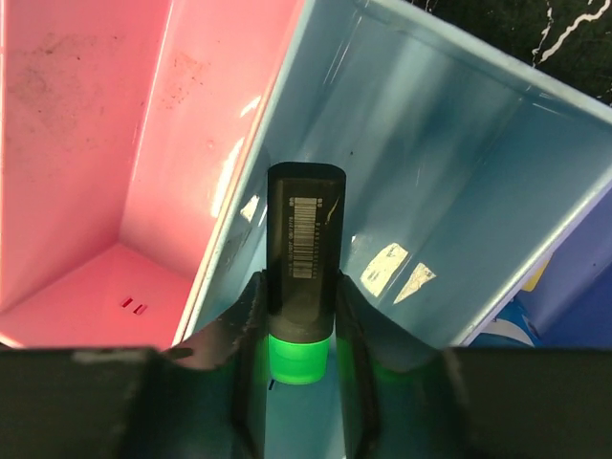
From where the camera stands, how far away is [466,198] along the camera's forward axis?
0.494ft

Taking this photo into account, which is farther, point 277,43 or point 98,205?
point 98,205

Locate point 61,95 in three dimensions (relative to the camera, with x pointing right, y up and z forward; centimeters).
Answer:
(-8.1, 4.5, 12.1)

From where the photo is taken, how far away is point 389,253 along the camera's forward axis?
6.85 inches

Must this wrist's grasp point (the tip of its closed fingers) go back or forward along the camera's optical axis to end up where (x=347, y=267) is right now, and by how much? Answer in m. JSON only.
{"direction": "forward", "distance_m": 0.032}

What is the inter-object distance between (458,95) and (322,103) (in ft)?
0.172

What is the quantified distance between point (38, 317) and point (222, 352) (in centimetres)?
12.3

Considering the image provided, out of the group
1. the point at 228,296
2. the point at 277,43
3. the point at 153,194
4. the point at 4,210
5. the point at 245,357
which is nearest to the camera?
the point at 245,357

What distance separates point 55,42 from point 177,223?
0.318ft

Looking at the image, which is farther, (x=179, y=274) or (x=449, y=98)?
(x=179, y=274)

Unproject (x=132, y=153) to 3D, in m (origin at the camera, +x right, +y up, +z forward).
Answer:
(-0.084, 0.038, 0.176)

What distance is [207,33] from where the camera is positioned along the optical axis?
5.88 inches

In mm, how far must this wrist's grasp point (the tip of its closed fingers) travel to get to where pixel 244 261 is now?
33

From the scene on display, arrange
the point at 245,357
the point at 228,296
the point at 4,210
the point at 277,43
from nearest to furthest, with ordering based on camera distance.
the point at 245,357, the point at 4,210, the point at 277,43, the point at 228,296

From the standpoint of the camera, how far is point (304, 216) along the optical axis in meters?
0.119

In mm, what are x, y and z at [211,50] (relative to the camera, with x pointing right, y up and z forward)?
(-40, 75, 152)

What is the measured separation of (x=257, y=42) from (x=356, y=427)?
0.454 ft

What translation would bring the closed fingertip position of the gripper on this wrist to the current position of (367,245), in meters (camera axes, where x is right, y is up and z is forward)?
(0.029, 0.014, 0.026)

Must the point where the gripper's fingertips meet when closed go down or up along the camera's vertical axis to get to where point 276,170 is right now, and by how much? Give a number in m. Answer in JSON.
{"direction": "up", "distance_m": 0.039}

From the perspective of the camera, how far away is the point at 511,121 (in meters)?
0.139

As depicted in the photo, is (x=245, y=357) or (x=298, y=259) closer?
(x=245, y=357)

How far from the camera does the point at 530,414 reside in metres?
0.031

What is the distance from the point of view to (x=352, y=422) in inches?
3.52

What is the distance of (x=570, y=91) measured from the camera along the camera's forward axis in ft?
0.233

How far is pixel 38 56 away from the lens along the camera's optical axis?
10.7 centimetres

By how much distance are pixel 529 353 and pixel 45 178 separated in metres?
0.155

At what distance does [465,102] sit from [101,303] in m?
0.178
